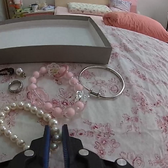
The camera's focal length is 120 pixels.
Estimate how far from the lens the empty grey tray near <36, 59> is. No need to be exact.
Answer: That's 19cm.
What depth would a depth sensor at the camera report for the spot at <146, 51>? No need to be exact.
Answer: Maybe 30cm.
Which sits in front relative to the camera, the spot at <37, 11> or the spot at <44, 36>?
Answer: The spot at <44, 36>, I think.
